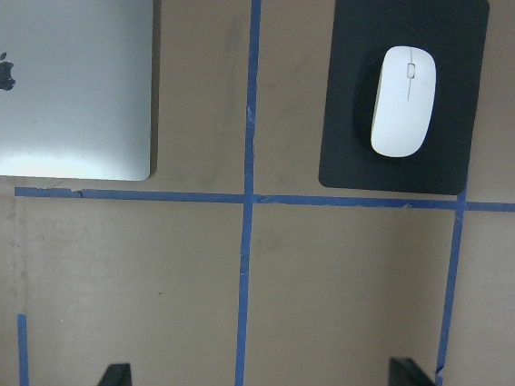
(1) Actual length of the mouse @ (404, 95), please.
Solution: I make the mouse @ (404, 95) about 11 cm.
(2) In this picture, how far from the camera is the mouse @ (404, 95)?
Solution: Looks like 43 cm.
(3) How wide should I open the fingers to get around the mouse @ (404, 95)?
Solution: Somewhere near 6 cm.
